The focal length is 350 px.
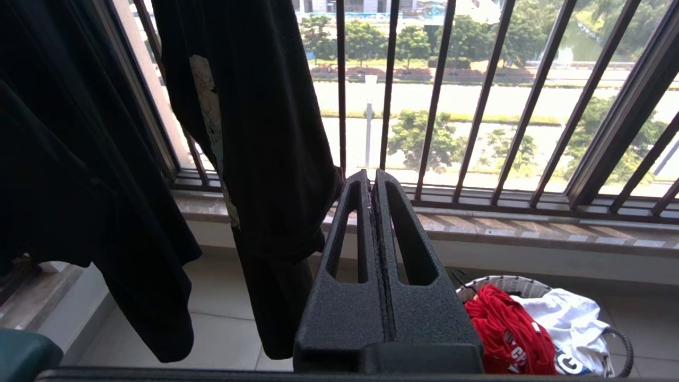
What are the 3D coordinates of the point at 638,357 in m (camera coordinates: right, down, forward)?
(1.007, 0.544, 1.143)

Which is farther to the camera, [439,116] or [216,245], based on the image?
[216,245]

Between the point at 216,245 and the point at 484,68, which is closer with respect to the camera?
the point at 484,68

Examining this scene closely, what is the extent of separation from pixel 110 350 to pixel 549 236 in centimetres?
156.0

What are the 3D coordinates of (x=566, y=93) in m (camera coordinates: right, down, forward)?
(0.614, -0.277, 0.918)

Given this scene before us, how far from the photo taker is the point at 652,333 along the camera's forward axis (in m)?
1.20

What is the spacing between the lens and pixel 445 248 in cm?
124.8

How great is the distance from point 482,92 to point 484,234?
1.630ft

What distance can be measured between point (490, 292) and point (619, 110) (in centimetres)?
62.8

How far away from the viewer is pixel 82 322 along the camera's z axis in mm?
1129

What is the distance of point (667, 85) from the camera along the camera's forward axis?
2.787ft

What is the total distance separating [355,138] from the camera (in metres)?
1.11

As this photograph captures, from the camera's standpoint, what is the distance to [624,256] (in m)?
1.17

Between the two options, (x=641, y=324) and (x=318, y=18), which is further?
(x=641, y=324)

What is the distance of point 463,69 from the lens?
36.05 inches

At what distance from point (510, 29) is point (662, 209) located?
2.729ft

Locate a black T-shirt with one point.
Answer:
(254, 132)

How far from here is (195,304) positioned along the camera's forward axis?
1.32 meters
